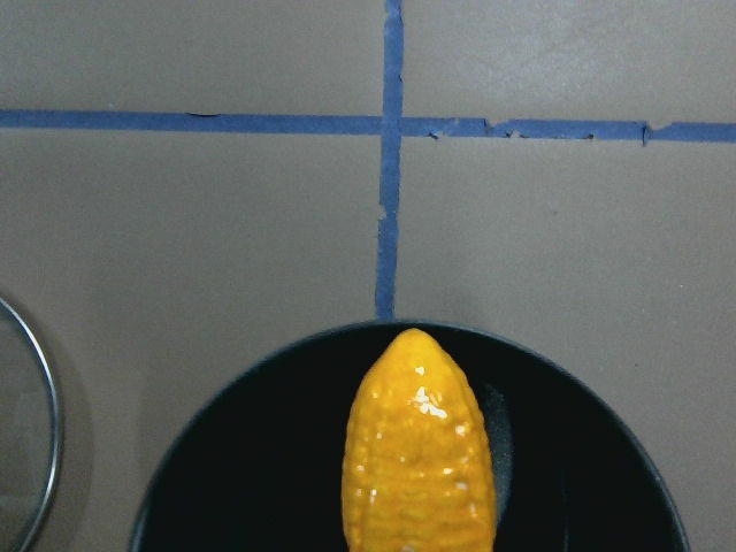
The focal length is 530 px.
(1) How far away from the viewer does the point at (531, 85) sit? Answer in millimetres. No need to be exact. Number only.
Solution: 271
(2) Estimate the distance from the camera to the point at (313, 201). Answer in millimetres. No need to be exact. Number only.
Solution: 269
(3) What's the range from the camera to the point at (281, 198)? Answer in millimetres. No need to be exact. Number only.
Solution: 270
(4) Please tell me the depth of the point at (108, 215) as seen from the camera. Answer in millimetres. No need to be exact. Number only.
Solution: 273
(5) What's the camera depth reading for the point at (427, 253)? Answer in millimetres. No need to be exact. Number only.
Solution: 264
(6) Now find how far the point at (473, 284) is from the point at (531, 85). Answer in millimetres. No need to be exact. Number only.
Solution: 106
